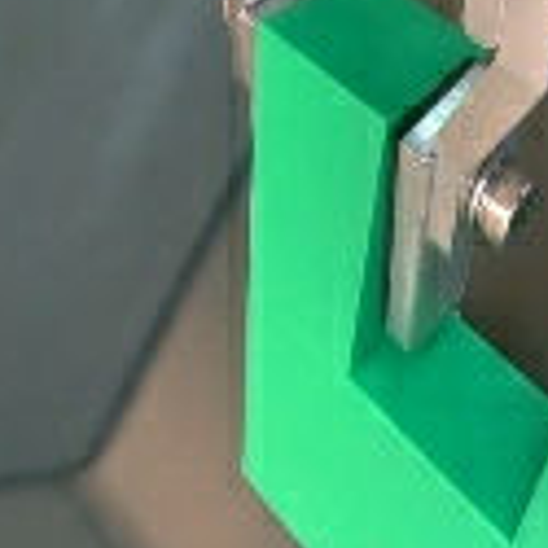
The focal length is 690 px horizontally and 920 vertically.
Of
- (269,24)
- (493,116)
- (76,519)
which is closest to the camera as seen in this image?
(493,116)

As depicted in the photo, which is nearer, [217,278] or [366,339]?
[366,339]

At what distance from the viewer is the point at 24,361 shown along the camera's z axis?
1.589 feet

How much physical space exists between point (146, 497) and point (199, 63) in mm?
229

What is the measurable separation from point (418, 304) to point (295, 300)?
0.028 meters

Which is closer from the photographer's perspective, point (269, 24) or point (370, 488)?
point (269, 24)

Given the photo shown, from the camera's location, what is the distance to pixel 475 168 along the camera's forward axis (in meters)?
0.108

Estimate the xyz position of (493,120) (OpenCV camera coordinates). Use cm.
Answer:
(3.4, -1.8, 10.7)

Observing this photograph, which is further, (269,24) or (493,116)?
(269,24)

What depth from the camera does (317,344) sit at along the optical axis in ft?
0.485

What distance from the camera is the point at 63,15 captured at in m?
0.440

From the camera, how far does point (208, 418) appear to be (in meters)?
0.477

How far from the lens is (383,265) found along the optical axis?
13.3 centimetres

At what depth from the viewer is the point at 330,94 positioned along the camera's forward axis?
12.1cm

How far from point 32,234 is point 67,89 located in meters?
0.075

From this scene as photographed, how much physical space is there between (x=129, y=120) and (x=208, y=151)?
5.2 cm

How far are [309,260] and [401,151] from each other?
0.102ft

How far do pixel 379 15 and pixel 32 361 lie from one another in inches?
16.10

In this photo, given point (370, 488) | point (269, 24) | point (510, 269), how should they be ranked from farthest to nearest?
point (510, 269), point (370, 488), point (269, 24)

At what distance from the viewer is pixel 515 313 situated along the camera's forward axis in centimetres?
39.8

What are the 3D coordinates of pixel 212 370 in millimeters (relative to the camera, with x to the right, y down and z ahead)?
(-42, 51, 480)

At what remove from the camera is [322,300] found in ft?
0.466

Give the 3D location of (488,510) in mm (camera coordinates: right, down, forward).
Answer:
(41, 34, 125)
